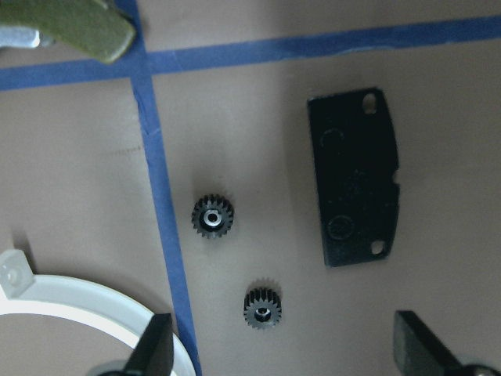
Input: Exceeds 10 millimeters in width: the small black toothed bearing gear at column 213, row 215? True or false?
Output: True
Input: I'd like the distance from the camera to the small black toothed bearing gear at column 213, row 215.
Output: The small black toothed bearing gear at column 213, row 215 sits about 7.5 inches away.
